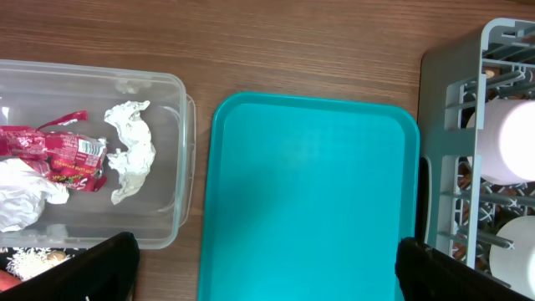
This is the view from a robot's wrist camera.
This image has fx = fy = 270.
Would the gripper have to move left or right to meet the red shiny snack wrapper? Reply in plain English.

The lateral correction needed for the red shiny snack wrapper is to the left.

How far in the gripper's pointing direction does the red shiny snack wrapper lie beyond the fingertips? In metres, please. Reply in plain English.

Looking down the gripper's axis, the fingertips are behind the red shiny snack wrapper by 0.239 metres.

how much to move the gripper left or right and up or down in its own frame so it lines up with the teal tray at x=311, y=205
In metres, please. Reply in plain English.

The sideways and vertical offset from the gripper's axis to the teal tray at x=311, y=205 is 0.063 metres right and 0.174 metres down.

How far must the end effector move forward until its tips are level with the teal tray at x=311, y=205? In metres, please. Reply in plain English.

The axial distance from the jaws to the teal tray is 0.253 metres.

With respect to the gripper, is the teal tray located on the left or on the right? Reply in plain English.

To grasp the teal tray, the jaws have to slide right.

